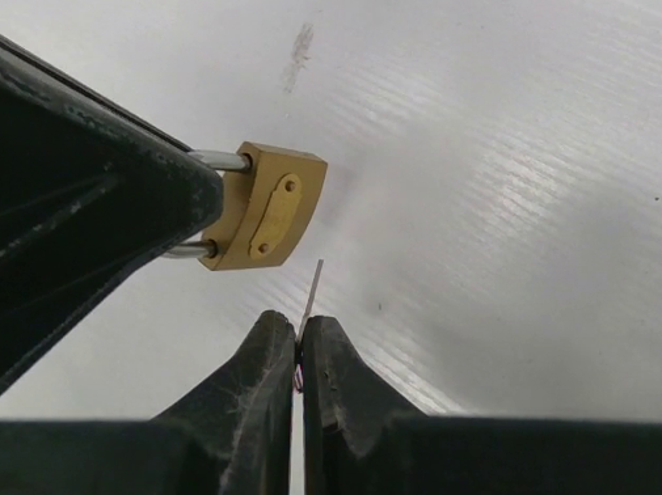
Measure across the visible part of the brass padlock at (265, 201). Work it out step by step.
Actual span ≈ 3.7 cm
Endpoints: (242, 268), (285, 148)
Span in the image = √((285 − 242)² + (268 − 148)²) = 127 px
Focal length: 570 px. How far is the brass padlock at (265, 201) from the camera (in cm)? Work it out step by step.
Distance from the camera = focal length × actual span ÷ span in the image = 570 × 3.7 ÷ 127 = 16.6 cm
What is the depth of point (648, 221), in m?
0.164
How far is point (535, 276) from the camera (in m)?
0.178
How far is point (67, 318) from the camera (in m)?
0.109
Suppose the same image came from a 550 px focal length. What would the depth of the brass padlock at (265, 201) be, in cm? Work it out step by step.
Distance from the camera = focal length × actual span ÷ span in the image = 550 × 3.7 ÷ 127 = 16.0 cm
